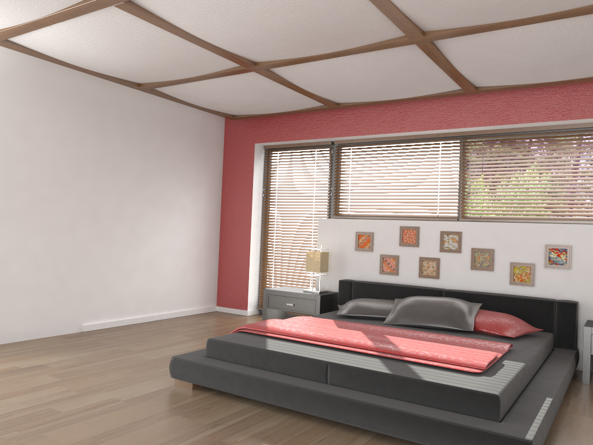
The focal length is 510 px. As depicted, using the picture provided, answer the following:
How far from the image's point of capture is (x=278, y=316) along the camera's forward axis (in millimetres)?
5619

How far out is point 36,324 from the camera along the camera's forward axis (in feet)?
14.9

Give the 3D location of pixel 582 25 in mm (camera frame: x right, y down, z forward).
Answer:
(1733, -1192, 3114)

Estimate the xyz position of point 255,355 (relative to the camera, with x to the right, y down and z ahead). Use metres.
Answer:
(-0.25, 0.82, 3.18)

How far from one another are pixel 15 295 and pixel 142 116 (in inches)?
86.3

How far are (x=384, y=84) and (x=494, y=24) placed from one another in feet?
4.23

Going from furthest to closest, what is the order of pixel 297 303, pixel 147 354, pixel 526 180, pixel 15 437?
pixel 297 303
pixel 526 180
pixel 147 354
pixel 15 437

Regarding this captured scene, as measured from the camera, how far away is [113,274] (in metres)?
5.20

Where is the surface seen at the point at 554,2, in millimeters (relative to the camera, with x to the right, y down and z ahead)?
(1408, -1203, 2803)

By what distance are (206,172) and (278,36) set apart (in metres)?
3.13

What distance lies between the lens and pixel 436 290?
4711mm

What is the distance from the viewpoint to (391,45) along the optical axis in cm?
358

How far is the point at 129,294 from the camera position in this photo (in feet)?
17.6

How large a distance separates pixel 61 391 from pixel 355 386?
180 centimetres

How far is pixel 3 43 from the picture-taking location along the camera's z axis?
3860 millimetres

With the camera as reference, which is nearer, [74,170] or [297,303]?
[74,170]

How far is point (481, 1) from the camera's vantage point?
9.17ft

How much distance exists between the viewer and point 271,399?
2913 mm

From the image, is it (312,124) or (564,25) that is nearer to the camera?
(564,25)

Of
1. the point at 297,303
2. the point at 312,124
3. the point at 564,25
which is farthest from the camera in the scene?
the point at 312,124

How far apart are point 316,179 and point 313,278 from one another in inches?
50.9

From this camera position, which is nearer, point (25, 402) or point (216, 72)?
point (25, 402)

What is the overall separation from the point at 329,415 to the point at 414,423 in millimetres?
472
